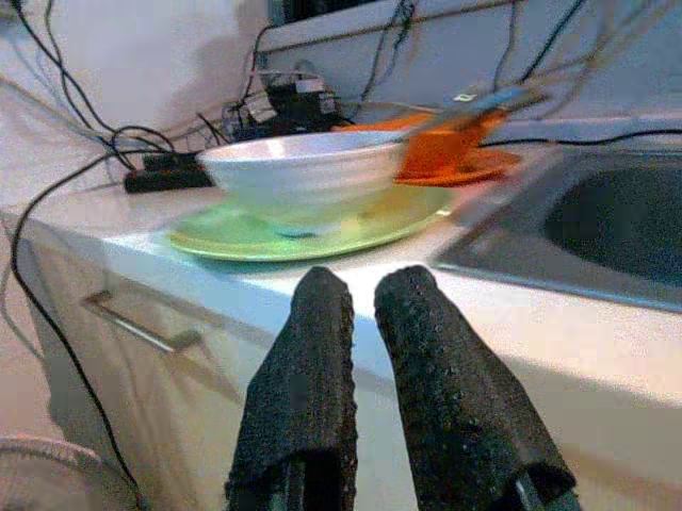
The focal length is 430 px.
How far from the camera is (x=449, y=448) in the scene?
0.201ft

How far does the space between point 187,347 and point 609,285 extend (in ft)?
1.075

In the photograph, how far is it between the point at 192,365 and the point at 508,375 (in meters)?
0.370

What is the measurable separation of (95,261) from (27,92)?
0.349 m

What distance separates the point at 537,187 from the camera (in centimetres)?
41.2

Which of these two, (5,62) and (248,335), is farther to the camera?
(5,62)

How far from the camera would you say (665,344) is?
0.167m

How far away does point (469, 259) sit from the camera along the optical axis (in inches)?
10.41

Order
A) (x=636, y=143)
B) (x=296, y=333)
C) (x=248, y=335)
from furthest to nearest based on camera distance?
(x=636, y=143) > (x=248, y=335) > (x=296, y=333)

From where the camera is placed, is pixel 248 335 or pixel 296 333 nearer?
pixel 296 333

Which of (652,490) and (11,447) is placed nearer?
(652,490)

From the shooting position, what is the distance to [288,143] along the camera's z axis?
0.384 m

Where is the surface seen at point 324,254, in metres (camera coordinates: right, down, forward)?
(-0.011, 0.003, 0.280)

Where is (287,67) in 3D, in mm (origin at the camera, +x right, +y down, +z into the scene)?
(-110, -373, 870)

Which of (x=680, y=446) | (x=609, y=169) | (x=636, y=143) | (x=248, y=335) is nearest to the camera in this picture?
(x=680, y=446)

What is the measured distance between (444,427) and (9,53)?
76.6 centimetres

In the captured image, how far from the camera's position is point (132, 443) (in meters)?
0.626

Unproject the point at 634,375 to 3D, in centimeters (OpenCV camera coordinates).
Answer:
(10.6, 4.5, 15.4)

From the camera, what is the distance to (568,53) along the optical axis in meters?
0.554

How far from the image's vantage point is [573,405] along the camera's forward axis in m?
0.161

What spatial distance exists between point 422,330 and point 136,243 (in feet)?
1.202

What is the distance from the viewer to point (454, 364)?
0.068 m

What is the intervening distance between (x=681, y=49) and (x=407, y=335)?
61.4cm
